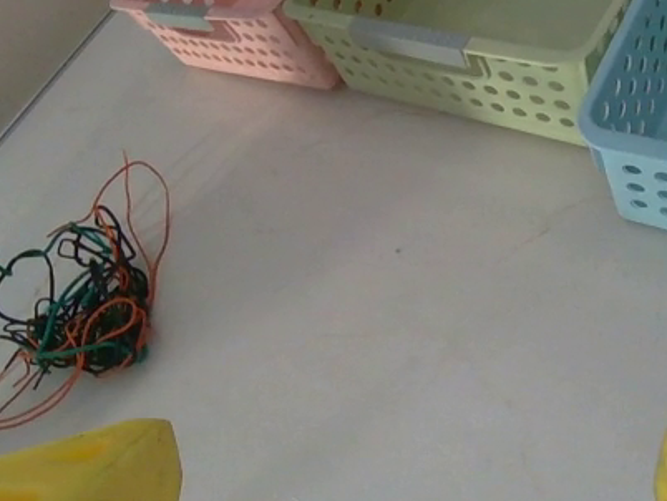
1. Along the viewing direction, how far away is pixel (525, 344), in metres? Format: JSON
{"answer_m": 0.319}
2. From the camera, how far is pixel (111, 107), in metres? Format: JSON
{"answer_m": 0.616}
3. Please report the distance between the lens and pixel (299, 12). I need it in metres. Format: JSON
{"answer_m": 0.403}
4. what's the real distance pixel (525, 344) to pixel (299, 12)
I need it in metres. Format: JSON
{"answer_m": 0.242}
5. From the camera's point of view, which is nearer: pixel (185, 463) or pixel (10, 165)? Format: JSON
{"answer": "pixel (185, 463)"}
